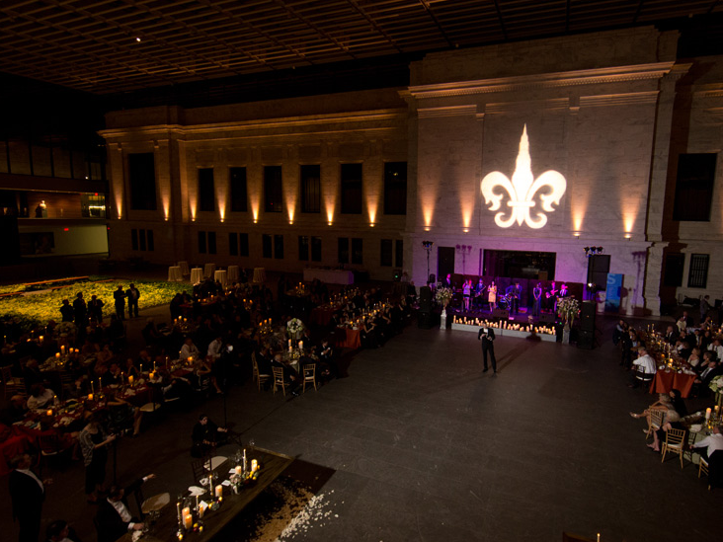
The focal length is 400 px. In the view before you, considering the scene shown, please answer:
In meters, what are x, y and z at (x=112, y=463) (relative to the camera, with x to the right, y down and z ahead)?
(-4.44, 3.48, 8.00)

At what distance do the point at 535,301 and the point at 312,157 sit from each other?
17123mm

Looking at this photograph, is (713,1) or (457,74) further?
(457,74)

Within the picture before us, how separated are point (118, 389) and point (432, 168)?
1637 centimetres

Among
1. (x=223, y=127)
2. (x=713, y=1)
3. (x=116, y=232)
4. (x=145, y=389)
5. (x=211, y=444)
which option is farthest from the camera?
(x=116, y=232)

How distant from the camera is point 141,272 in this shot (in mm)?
30999

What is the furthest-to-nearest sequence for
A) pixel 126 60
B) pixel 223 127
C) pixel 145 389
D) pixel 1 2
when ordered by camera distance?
pixel 223 127, pixel 126 60, pixel 1 2, pixel 145 389

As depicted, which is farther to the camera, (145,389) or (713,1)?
(713,1)

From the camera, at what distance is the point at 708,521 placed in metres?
5.48

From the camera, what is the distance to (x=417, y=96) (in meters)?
20.3

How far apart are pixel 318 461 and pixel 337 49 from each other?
20.0 meters

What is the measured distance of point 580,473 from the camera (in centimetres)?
672

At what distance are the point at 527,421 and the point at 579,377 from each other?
3286 millimetres

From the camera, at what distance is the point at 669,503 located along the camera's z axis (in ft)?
19.3

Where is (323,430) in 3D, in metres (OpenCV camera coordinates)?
(-0.74, 3.35, 8.66)

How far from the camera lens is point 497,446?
771cm

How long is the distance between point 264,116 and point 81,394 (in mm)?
22945

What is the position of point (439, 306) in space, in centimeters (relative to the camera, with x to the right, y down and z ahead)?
(370, 164, 1845)

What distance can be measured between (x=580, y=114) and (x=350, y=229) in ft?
48.6

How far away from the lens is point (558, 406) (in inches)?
362

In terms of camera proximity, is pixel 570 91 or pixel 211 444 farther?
pixel 570 91

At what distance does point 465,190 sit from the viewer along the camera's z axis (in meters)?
19.9

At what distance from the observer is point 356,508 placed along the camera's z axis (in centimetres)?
632
